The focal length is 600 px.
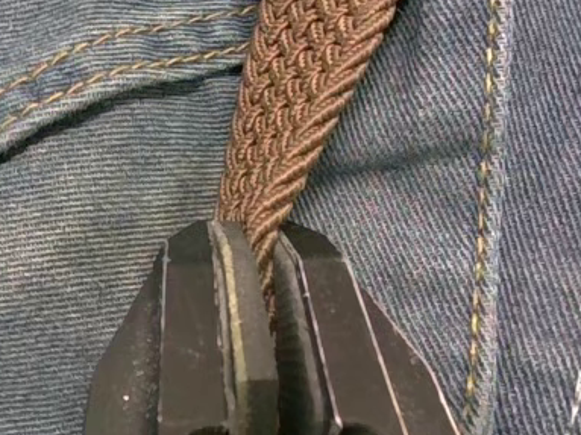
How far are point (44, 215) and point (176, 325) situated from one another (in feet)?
0.13

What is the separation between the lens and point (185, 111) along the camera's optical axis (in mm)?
102

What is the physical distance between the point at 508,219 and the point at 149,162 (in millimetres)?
58

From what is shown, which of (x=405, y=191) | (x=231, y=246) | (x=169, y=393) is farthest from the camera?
(x=405, y=191)

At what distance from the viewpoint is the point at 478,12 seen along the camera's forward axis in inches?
3.81

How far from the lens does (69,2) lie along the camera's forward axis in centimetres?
10.1

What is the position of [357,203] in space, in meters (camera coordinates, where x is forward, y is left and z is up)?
(0.099, -0.010, 0.002)

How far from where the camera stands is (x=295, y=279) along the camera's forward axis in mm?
74

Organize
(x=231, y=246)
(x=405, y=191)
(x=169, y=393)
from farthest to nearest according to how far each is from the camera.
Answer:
(x=405, y=191)
(x=231, y=246)
(x=169, y=393)

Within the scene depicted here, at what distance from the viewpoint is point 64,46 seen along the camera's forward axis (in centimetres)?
9.8

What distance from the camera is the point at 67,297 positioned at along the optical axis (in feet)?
0.30

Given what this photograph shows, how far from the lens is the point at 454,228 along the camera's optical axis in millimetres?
95

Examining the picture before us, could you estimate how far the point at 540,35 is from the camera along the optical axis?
10.2cm

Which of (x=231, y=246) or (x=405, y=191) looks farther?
(x=405, y=191)

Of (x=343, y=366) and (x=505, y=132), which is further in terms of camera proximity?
(x=505, y=132)

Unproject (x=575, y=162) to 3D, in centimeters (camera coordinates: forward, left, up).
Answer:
(9.6, -4.3, 0.8)

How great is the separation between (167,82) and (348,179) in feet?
0.12

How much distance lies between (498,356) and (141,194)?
0.06m

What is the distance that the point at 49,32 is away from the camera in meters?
0.10

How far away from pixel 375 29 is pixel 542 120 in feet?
0.10

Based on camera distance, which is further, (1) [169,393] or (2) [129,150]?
(2) [129,150]

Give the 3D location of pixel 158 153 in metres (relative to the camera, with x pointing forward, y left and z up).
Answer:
(0.099, 0.022, 0.011)
